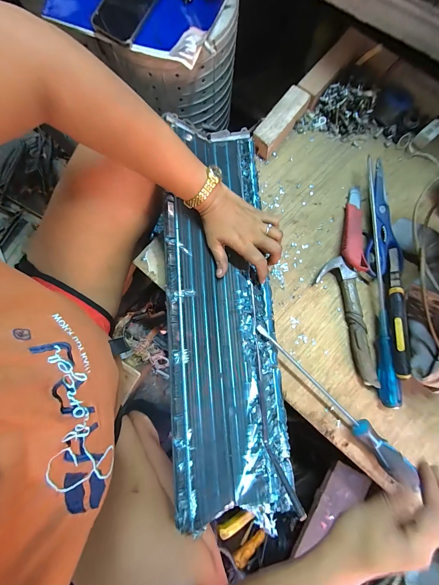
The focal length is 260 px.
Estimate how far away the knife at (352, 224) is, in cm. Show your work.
Edge pixels: (350, 189), (360, 273)
Physical size across the view ~ 14.1 cm
Size in the image = sqrt((360 - 350)**2 + (273 - 189)**2) = 85 px
Depth = focal length * physical size / size in the image = 260 * 14.1 / 85 = 43.1 cm
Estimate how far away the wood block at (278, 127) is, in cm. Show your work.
Edge pixels: (309, 93), (257, 154)
Physical size across the view ~ 14.3 cm
Size in the image = sqrt((309 - 257)**2 + (154 - 93)**2) = 80 px
Depth = focal length * physical size / size in the image = 260 * 14.3 / 80 = 46.5 cm
